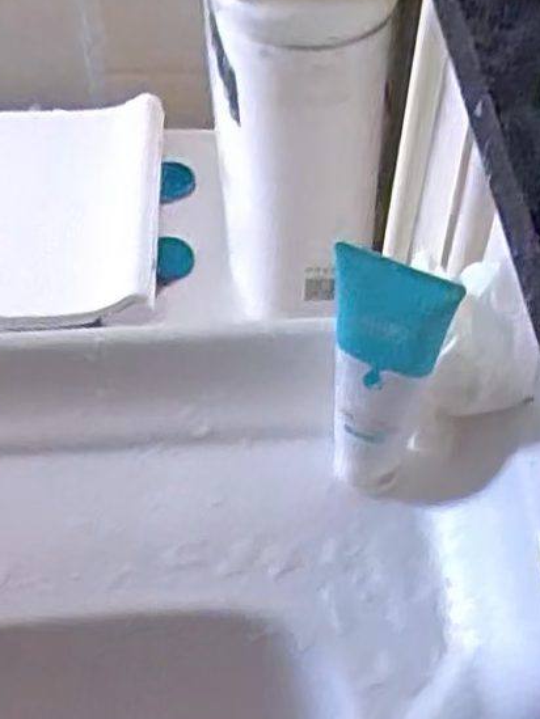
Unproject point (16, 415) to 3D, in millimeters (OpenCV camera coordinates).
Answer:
(-147, 34, 536)

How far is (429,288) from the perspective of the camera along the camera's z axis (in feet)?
1.292

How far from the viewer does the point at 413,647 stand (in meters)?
0.449

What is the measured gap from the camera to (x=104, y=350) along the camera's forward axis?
0.537 metres

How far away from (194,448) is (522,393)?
7.80 inches

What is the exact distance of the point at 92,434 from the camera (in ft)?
1.772

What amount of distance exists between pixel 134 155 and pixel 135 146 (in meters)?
0.013

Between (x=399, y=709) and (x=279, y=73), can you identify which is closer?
(x=399, y=709)

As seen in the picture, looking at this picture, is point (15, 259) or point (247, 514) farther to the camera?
point (15, 259)

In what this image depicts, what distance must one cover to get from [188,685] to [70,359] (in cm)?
20.1

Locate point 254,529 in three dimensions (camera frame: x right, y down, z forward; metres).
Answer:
(-0.008, 0.095, 0.493)

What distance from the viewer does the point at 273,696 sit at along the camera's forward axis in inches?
17.47

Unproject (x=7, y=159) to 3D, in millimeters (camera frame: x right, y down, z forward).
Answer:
(-391, -296, 1422)

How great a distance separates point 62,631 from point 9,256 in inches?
44.89

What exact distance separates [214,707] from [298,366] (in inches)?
7.82

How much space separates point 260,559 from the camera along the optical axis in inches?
18.98

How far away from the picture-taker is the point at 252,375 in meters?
0.538

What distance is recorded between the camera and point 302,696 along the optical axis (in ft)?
1.449

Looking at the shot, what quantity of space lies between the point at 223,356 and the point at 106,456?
0.294 feet

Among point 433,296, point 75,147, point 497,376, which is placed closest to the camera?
point 433,296

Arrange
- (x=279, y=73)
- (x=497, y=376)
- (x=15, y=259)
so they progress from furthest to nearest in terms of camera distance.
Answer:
(x=15, y=259) > (x=279, y=73) > (x=497, y=376)

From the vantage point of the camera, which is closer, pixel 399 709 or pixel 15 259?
pixel 399 709

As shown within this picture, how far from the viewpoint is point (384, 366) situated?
17.08 inches
